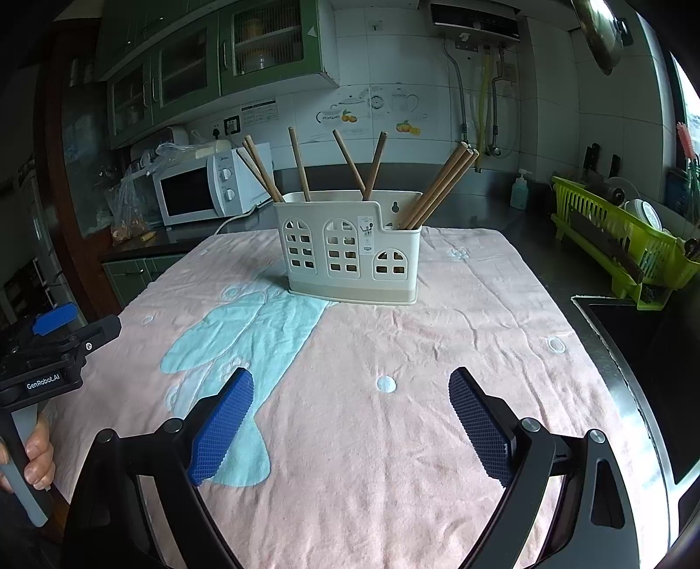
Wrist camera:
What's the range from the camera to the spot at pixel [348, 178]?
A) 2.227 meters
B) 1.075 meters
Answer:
B
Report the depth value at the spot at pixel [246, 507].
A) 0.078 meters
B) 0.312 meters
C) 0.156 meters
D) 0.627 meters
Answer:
C
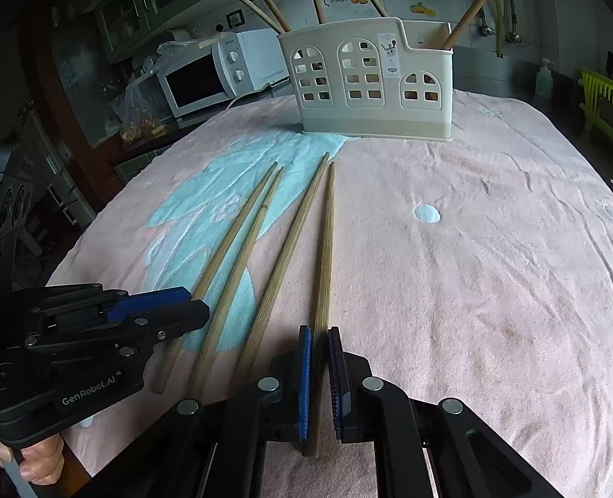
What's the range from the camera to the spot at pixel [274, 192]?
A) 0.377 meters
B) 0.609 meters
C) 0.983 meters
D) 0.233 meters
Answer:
D
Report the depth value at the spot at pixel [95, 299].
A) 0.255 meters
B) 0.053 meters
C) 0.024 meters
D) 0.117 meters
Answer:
D
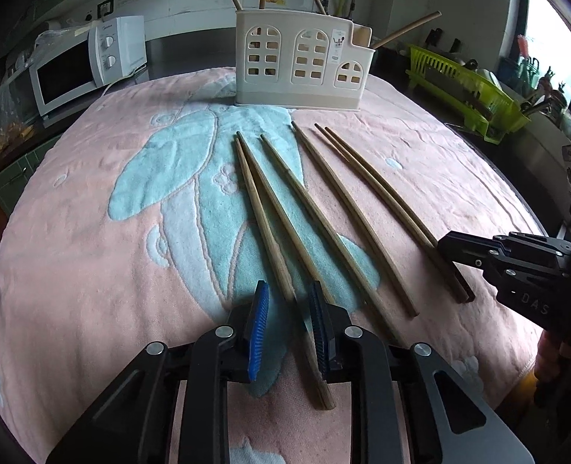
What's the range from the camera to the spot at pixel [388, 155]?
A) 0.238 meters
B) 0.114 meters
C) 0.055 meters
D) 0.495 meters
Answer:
A
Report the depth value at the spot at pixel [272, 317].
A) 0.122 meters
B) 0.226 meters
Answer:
A
